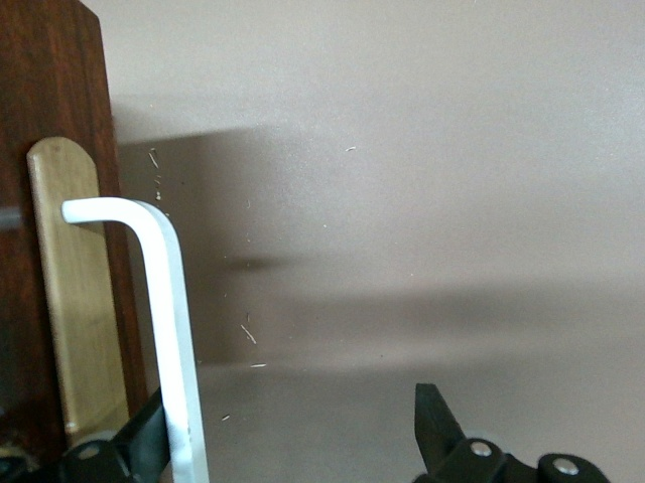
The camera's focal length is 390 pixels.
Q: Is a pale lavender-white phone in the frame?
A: no
Q: Please tell me the depth of the spot at pixel (560, 387) as seen from the camera. (Unit: meters)
A: 0.269 m
Q: Point to the handle bar. Answer N/A if you can't see it.
A: (172, 332)
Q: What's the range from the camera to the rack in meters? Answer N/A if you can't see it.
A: N/A
